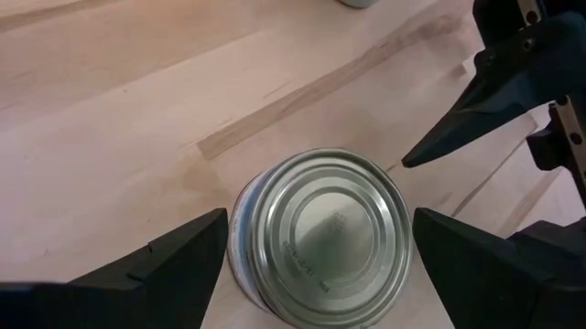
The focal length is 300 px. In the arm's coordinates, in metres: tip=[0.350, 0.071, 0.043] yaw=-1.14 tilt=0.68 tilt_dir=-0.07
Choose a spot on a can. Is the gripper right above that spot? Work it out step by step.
Can: at (320, 235)
Where the gripper would land: (307, 221)
Error right in the picture: about 0.006 m
Error up in the picture: about -0.006 m
Picture right, in the arm's axes = (cos(yaw), sin(yaw)) = (cos(-1.14), sin(-1.14)) = (0.418, -0.909)
Picture up, in the arm's axes = (-sin(yaw), cos(yaw)) = (0.909, 0.418)
Move = error right * picture right + error up * picture up = 0.006 * (0.418, -0.909) + (-0.006) * (0.909, 0.418) = (-0.003, -0.008) m
New position = tip + move = (0.350, 0.071) + (-0.003, -0.008) = (0.347, 0.063) m
Distance to move = sqrt((-0.003)^2 + (-0.008)^2) = 0.009 m
Lined up (within 0.02 m)? 0.009 < 0.02, so yes
